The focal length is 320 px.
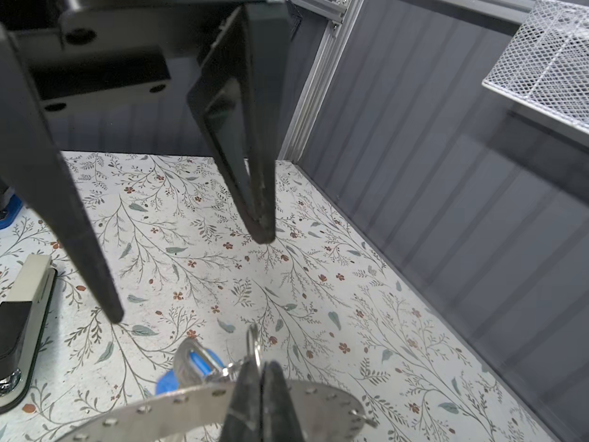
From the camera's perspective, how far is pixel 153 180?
60.2 cm

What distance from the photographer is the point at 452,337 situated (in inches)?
23.66

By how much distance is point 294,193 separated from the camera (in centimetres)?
78.0

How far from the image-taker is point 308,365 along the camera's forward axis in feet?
1.437

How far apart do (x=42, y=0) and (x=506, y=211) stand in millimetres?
647

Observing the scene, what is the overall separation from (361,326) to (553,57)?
422 mm

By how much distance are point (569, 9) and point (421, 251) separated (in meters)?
0.419

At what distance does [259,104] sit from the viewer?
4.29 inches

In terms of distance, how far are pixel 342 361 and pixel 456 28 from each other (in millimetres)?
575

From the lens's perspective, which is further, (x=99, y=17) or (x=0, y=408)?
(x=0, y=408)

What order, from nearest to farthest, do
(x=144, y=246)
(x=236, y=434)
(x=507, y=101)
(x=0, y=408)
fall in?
(x=236, y=434)
(x=0, y=408)
(x=144, y=246)
(x=507, y=101)

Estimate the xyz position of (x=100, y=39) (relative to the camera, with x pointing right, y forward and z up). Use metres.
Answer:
(-0.057, 0.084, 0.049)

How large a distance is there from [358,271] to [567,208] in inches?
12.72

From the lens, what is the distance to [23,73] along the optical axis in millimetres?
67

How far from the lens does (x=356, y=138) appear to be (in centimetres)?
79.5

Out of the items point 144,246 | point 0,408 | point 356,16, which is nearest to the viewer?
point 0,408

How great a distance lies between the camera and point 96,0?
0.240ft

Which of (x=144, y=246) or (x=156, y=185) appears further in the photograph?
(x=156, y=185)

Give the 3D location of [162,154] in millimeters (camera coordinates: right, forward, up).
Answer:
(-316, 718, 147)

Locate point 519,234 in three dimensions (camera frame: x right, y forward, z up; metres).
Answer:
(0.360, 0.559, -0.018)

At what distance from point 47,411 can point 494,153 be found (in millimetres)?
691

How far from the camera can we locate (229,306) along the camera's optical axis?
1.493 ft

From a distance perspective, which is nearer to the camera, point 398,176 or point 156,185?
point 156,185
